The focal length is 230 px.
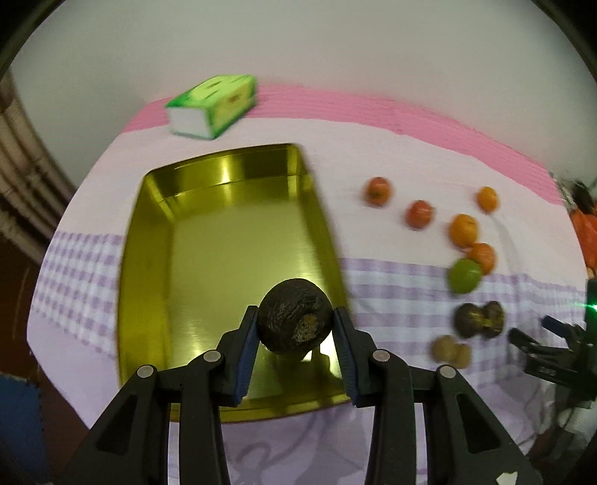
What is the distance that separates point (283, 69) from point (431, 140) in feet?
1.064

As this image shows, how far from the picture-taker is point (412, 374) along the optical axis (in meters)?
0.068

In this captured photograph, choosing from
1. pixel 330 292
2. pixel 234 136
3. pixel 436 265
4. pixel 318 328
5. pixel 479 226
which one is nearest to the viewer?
pixel 318 328

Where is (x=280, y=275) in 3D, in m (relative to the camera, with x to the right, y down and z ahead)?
(-0.015, 0.019, 0.204)

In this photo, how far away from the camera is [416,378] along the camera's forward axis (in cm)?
6.6

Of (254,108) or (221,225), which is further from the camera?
(254,108)

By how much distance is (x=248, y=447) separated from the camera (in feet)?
0.436

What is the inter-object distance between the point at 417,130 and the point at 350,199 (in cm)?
25.0

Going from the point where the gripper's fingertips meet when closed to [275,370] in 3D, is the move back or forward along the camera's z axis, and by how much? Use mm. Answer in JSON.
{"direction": "forward", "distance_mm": 36}

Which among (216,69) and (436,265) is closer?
(436,265)

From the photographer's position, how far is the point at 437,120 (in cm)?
36.9

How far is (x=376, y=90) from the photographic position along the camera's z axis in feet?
1.238

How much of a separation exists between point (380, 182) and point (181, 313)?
23.7 centimetres

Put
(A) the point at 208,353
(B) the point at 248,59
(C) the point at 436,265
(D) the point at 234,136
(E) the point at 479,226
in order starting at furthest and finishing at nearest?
1. (B) the point at 248,59
2. (D) the point at 234,136
3. (E) the point at 479,226
4. (C) the point at 436,265
5. (A) the point at 208,353

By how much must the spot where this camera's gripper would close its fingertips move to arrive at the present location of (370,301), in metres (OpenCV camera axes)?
(0.066, 0.008, 0.064)

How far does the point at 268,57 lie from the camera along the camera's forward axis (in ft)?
1.102

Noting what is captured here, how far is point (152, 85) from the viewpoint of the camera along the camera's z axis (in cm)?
36.3

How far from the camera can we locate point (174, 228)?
0.729ft

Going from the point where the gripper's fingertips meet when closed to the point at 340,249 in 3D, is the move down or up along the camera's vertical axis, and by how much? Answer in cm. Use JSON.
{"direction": "up", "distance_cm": 3.9}

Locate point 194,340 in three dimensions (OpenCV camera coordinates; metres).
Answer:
(-0.088, 0.074, 0.173)

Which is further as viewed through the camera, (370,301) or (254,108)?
(254,108)

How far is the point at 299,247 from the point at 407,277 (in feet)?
0.360

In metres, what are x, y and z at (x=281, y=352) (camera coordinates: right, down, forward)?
(-0.008, 0.048, 0.104)

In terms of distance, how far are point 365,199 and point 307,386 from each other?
0.201 meters

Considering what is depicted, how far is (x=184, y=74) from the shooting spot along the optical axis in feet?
1.165

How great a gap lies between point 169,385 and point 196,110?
328 mm

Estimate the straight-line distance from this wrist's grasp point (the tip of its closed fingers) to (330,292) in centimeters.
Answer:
6.8
